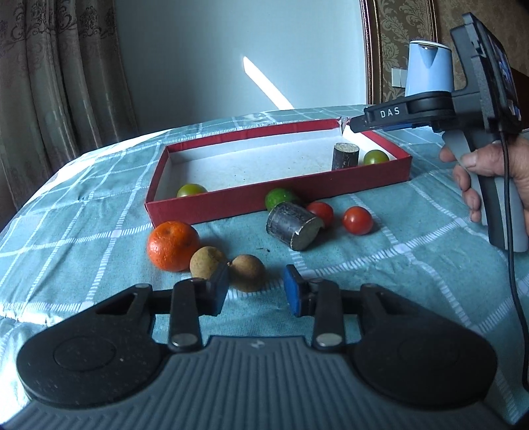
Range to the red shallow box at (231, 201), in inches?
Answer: The depth is 9.4 inches.
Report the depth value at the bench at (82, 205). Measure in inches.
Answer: Looks like 12.2 inches.
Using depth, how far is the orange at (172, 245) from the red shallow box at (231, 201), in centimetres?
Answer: About 7.8 centimetres.
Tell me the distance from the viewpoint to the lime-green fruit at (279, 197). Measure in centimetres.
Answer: The depth is 22.3 centimetres.
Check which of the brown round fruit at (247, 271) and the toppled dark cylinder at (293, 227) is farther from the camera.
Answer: Probably the toppled dark cylinder.
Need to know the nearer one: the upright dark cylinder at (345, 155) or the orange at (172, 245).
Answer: Closer: the orange
